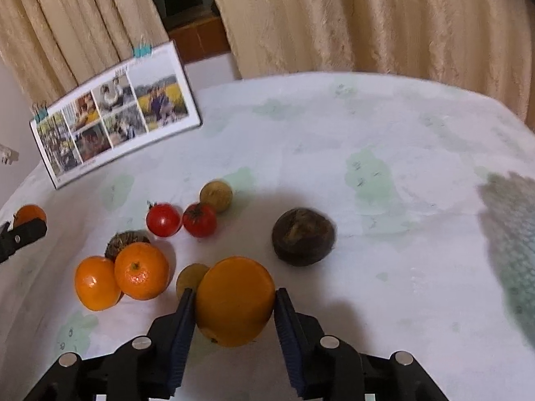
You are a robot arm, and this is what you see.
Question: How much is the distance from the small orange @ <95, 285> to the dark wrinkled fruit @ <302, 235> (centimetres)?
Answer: I'd say 14.0 cm.

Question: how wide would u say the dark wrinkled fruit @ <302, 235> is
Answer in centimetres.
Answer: About 3.8 cm across.

